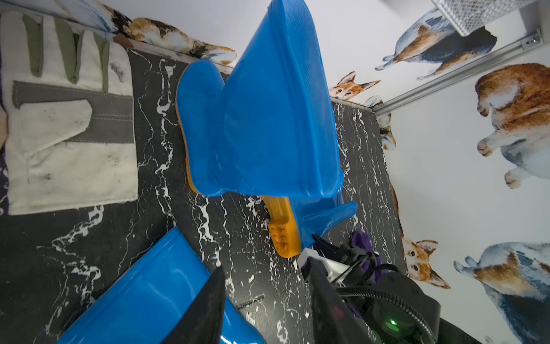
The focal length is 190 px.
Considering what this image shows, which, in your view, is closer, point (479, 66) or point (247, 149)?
point (247, 149)

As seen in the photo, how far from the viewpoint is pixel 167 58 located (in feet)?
1.19

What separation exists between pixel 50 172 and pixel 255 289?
360 mm

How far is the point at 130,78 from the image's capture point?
1.033ft

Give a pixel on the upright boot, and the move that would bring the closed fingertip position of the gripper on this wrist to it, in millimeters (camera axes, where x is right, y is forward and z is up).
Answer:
(262, 118), offset (-6, 88, 95)

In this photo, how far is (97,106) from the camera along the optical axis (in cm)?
28.7

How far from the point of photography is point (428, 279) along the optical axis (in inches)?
26.40

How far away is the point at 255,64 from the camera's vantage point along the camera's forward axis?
186mm

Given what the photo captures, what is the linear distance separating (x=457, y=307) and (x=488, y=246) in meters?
0.21

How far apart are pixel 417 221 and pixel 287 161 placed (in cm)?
77.5

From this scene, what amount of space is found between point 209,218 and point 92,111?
0.766 ft

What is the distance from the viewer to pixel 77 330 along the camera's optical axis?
22.2cm

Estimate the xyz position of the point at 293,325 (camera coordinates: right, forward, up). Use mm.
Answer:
(52, 403, -310)

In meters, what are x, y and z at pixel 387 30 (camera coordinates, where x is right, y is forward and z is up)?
(0.260, 0.419, 0.282)

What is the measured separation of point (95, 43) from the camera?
0.29 m

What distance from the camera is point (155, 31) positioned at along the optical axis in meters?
0.35

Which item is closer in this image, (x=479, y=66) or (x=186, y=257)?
(x=186, y=257)

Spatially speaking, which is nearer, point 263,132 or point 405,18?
point 263,132
